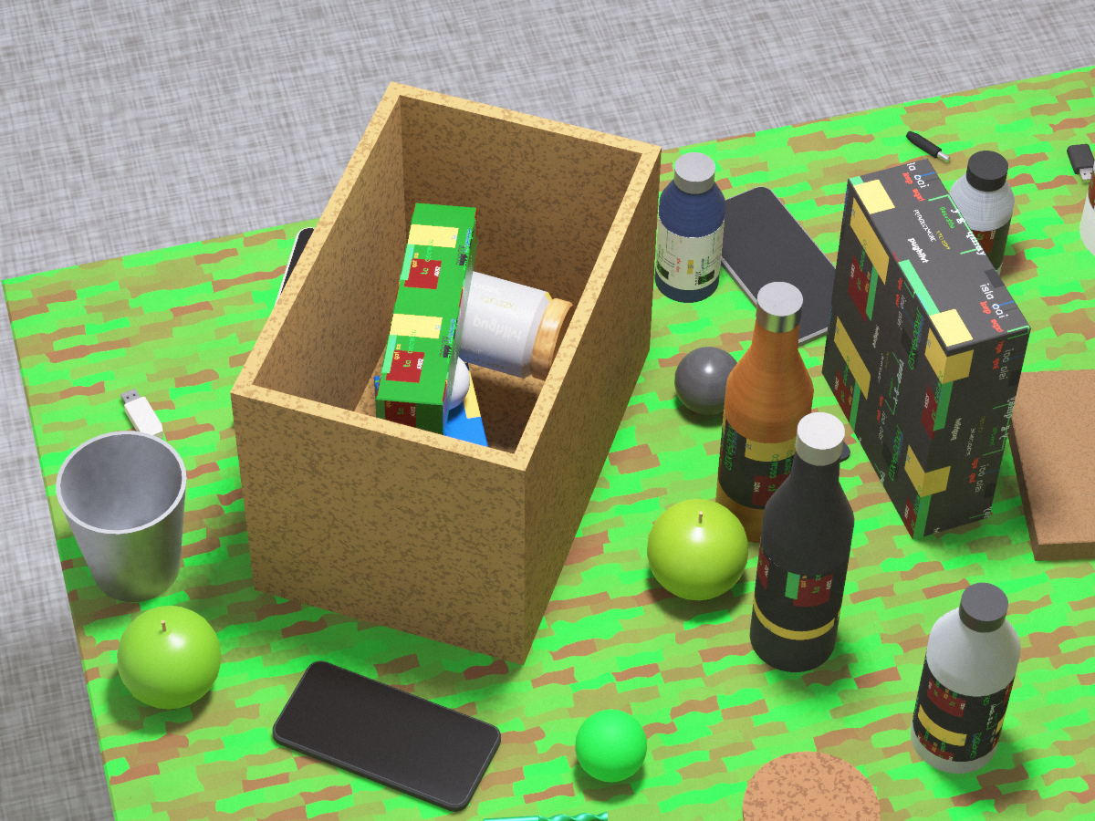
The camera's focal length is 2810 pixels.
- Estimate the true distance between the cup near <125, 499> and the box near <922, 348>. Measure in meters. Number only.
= 0.57
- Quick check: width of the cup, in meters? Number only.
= 0.08
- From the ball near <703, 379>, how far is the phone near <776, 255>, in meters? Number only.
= 0.17
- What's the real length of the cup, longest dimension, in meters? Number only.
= 0.12
